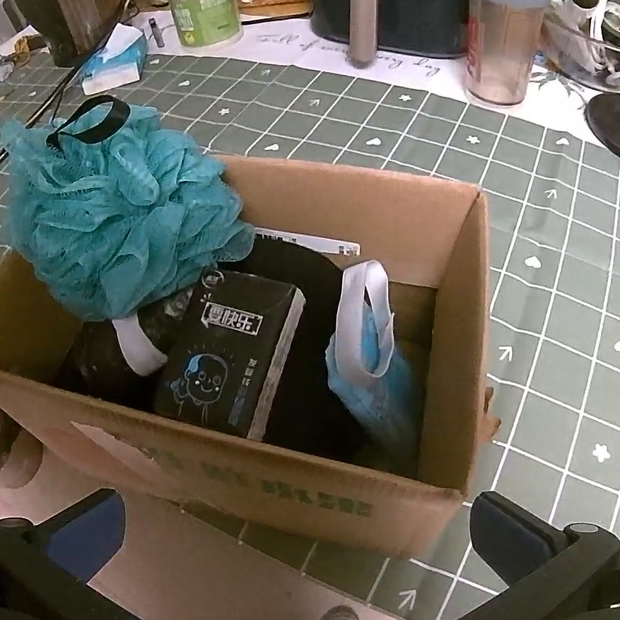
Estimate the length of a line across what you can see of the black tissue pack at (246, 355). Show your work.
Real size ≈ 5.0 cm
Opposite edges: (177, 335), (284, 367)
Apparent size = √((284 - 177)² + (367 - 335)²) = 112 px
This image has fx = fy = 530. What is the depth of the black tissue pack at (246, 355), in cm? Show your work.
Depth = focal length × real size / apparent size = 530 × 5.0 / 112 = 23.7 cm
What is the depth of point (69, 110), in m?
0.61
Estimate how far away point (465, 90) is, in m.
0.54
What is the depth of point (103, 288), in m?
0.23
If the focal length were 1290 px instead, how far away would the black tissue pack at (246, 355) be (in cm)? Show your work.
Depth = focal length × real size / apparent size = 1290 × 5.0 / 112 = 57.6 cm
